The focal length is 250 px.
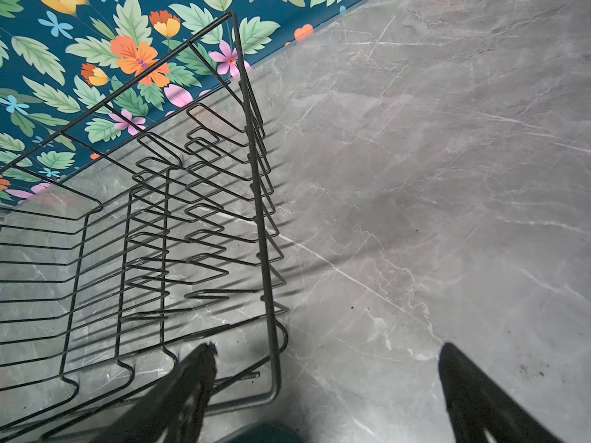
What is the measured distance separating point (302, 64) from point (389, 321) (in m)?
0.341

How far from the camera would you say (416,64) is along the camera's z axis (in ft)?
0.898

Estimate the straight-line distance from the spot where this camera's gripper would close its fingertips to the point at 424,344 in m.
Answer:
0.155

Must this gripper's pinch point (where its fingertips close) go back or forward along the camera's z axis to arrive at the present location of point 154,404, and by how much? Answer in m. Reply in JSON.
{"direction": "back", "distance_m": 0.026}

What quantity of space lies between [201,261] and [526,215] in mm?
357

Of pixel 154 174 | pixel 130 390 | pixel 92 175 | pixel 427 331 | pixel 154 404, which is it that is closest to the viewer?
pixel 154 404

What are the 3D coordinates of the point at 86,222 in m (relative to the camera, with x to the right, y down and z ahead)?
(-0.370, 0.000, 0.495)

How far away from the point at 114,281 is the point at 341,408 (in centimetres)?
37.5

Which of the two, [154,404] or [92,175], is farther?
[92,175]

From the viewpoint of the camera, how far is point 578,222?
17.1 centimetres

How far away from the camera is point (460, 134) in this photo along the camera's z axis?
0.230 m

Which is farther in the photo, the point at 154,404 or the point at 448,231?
the point at 448,231

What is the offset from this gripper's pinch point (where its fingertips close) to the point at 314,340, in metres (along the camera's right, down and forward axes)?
(0.010, 0.062, 0.152)

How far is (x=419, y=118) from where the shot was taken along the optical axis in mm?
255

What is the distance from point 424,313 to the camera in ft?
0.682

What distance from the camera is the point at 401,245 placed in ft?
0.757

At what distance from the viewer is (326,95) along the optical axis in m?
0.323

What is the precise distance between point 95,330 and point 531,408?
20.29 inches

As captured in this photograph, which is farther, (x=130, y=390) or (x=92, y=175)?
(x=92, y=175)

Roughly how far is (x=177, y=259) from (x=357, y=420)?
287mm

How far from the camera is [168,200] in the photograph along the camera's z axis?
413 mm

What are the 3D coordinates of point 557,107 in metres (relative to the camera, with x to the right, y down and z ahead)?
(0.238, -0.097, 0.196)

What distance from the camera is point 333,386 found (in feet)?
0.751

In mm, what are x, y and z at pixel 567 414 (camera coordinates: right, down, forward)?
(186, 124, 152)

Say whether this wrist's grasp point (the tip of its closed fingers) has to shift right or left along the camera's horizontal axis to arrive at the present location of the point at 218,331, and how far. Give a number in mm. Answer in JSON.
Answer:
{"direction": "left", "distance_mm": 96}

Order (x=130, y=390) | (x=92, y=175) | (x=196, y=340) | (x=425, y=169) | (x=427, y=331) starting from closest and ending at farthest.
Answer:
(x=427, y=331), (x=425, y=169), (x=196, y=340), (x=130, y=390), (x=92, y=175)

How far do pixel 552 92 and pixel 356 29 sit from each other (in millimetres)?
244
